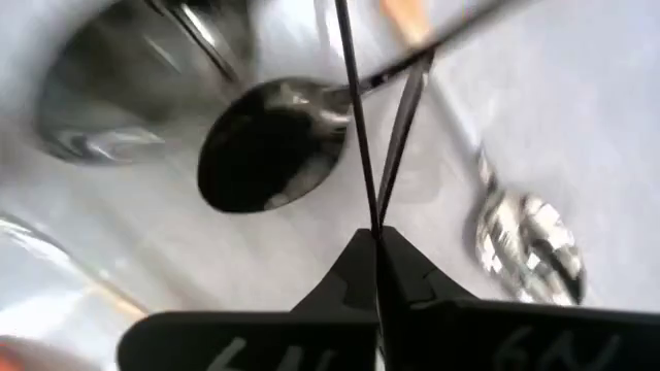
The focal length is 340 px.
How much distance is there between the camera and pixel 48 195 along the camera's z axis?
12.2 centimetres

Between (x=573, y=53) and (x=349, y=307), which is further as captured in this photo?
(x=573, y=53)

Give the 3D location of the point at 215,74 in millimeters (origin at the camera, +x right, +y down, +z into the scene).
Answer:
(-41, -39, 116)

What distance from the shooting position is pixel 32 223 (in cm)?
12.4

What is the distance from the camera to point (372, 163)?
13.0cm

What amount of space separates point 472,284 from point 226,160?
120 mm

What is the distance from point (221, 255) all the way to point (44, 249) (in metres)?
0.066

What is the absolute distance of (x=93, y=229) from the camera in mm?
127

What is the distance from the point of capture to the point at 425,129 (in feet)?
0.424

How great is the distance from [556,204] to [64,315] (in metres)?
0.213

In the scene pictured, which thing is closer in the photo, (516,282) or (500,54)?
(500,54)

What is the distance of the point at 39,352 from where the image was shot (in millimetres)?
139

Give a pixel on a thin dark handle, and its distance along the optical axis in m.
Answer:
[389,72], 0.121 m

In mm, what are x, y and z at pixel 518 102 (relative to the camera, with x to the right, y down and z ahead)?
(72, -34, 131)

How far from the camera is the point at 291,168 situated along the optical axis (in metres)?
0.126

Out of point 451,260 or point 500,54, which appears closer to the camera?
point 500,54

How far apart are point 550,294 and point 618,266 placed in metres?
0.036

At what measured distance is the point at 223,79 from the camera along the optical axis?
11.6 cm
